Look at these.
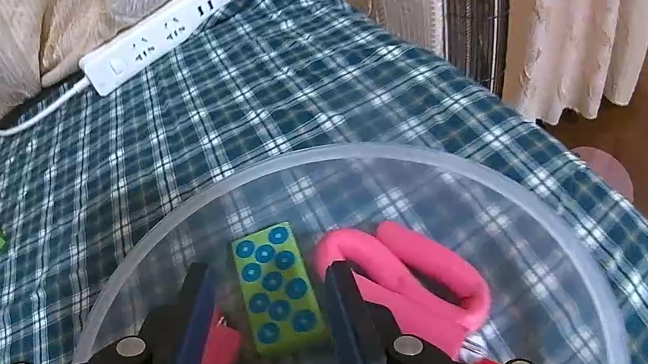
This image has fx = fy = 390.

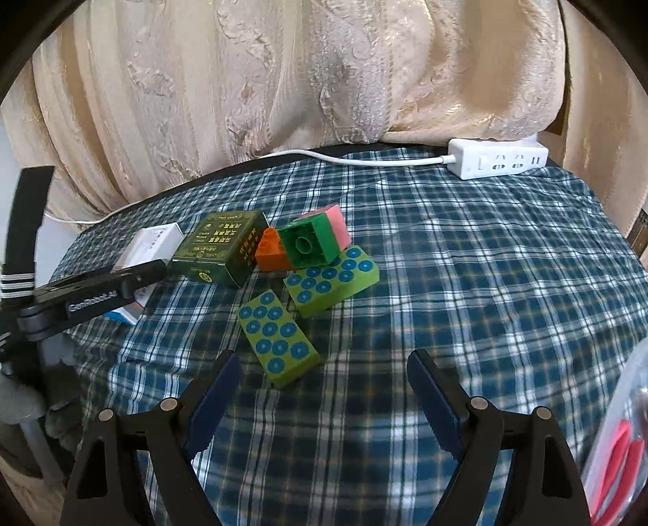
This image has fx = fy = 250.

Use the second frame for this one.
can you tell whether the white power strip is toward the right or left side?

Right.

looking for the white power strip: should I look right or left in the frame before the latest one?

Left.

